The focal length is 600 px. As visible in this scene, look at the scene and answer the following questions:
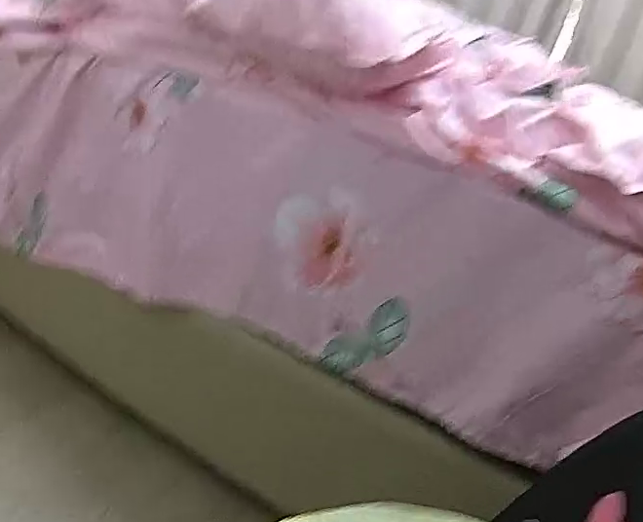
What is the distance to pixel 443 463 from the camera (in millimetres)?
621

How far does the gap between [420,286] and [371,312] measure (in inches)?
2.50

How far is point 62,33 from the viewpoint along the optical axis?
0.778 m

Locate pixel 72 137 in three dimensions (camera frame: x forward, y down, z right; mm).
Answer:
(794, -189, -351)

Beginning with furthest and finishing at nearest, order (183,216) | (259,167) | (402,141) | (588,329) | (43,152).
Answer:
(43,152) > (183,216) > (259,167) > (402,141) > (588,329)

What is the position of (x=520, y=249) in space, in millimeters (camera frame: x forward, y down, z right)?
(532, -15, 181)

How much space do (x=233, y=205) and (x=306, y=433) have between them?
0.289 m

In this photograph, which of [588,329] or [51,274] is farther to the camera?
[51,274]

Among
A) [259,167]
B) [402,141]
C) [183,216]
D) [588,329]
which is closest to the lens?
[588,329]

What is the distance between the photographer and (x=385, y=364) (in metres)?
0.633

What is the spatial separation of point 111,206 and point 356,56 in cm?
42.1

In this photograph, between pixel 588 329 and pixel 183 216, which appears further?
pixel 183 216

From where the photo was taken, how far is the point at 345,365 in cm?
65.8

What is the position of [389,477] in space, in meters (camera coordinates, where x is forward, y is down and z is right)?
(0.665, 0.252, 0.078)

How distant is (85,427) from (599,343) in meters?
0.773

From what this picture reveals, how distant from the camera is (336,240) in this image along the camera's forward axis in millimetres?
626

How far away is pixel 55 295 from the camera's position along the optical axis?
0.904 m

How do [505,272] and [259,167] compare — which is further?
[259,167]

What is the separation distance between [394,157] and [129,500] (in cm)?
60.4

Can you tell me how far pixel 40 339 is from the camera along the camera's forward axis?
98.9cm

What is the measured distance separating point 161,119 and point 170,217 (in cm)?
12.4

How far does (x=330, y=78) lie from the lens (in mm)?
571

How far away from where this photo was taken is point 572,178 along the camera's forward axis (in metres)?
0.503
